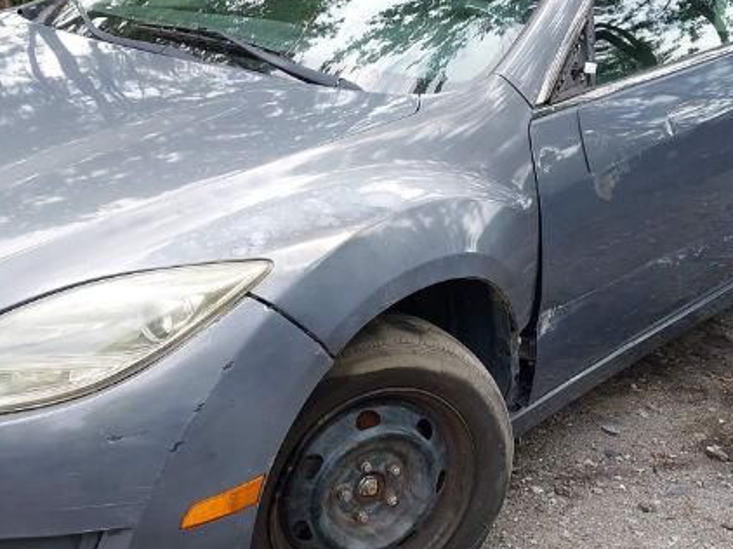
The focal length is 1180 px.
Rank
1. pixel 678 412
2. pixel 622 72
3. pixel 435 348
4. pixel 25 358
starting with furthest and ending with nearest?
pixel 678 412 > pixel 622 72 > pixel 435 348 > pixel 25 358

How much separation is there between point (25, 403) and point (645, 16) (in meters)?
2.07

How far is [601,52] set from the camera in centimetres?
312

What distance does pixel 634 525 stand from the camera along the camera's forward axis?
3174mm

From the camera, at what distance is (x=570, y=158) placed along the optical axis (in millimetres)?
2945

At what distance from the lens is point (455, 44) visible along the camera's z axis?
3021 millimetres

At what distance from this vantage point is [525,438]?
3.60 m

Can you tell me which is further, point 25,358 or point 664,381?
point 664,381

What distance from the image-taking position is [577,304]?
3.08 metres

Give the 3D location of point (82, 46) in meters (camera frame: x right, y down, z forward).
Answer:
(-0.77, -0.62, 3.26)

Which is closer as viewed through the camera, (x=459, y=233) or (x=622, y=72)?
(x=459, y=233)

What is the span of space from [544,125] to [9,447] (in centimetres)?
150

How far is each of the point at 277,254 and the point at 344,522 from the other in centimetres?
67

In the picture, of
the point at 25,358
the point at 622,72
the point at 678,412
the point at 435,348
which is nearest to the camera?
the point at 25,358

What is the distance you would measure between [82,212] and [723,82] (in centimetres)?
200

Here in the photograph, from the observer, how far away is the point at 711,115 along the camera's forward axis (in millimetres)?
3400

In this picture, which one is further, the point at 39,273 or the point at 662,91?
the point at 662,91

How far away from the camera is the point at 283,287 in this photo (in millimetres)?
2291

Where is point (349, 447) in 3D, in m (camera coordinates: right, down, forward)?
(-0.03, 0.37, 2.53)

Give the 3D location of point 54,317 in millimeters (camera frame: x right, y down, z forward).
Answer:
(-562, 78, 2163)

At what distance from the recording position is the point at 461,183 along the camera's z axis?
269 centimetres

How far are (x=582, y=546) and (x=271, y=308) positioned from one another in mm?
1276

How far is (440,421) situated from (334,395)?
0.37 m
